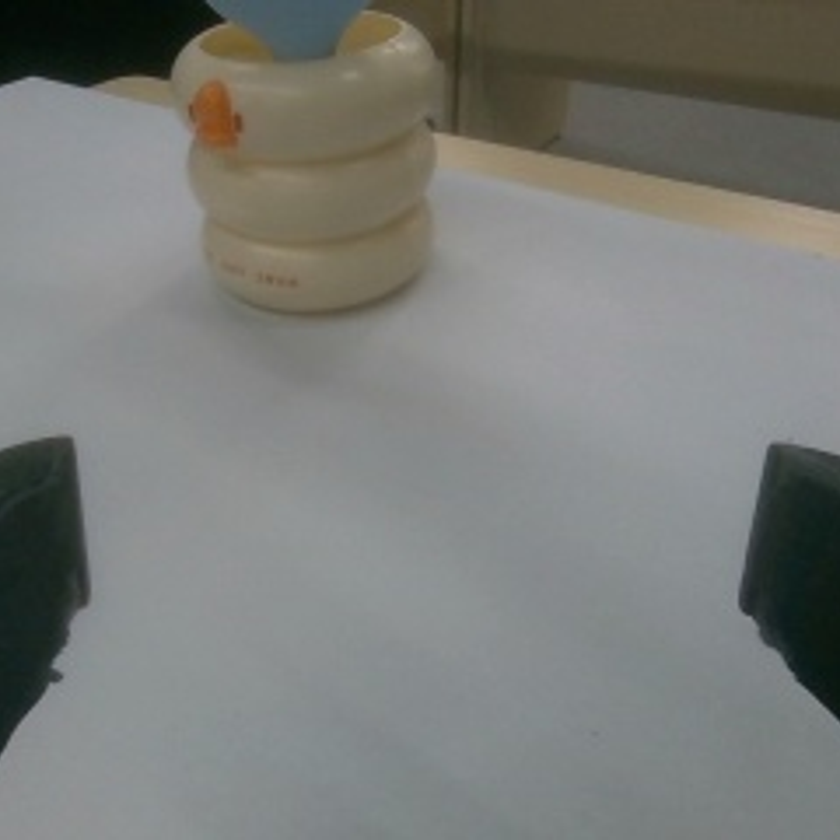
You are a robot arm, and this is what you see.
(1) What's the holder at x=313, y=166's width?
Solution: 9.7 centimetres
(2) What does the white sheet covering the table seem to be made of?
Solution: Paper
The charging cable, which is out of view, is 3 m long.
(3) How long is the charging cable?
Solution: 3 m
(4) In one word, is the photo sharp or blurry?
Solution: Blurry
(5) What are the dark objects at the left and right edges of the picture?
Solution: The gripper's fingers
